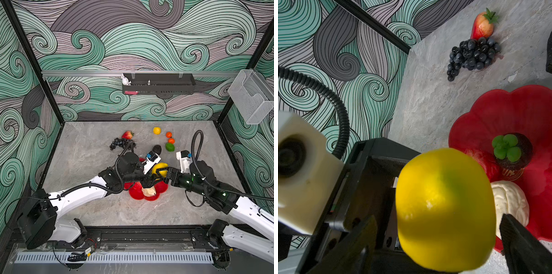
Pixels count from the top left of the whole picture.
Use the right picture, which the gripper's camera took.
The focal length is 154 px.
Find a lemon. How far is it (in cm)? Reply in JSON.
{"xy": [445, 194], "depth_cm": 7.1}
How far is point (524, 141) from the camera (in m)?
0.245
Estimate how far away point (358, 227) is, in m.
0.080
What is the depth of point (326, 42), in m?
0.610
